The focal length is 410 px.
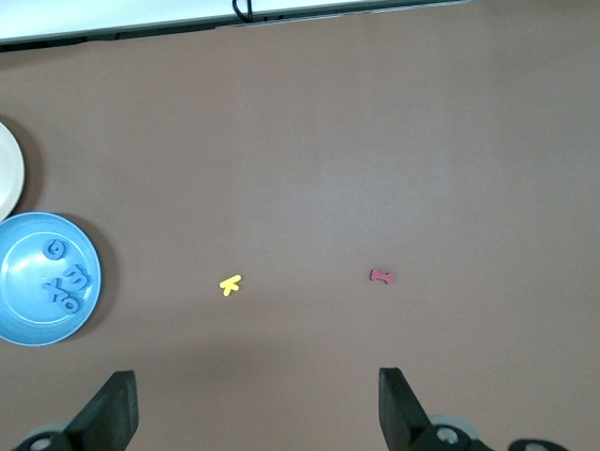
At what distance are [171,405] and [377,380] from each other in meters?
0.314

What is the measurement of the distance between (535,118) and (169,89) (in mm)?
567

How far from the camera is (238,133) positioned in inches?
24.89

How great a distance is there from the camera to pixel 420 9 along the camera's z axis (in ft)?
2.120

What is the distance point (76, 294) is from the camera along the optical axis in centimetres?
61.2

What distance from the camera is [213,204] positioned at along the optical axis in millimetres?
627

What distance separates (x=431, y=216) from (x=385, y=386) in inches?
20.73

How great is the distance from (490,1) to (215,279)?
1.994 ft

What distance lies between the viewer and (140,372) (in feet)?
2.015

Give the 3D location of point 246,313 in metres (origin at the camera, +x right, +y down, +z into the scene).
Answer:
(-0.081, 0.134, 0.621)

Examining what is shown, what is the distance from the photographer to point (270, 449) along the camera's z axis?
0.614 metres

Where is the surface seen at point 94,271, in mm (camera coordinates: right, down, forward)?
(-308, 69, 604)

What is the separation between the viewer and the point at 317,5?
0.647 m

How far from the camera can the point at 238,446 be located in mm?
613

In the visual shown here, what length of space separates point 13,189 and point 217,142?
322mm

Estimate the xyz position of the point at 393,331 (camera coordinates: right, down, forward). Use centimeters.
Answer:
(14.1, 15.9, 62.5)

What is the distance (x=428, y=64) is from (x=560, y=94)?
0.207 meters

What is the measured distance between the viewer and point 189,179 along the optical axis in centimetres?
62.7
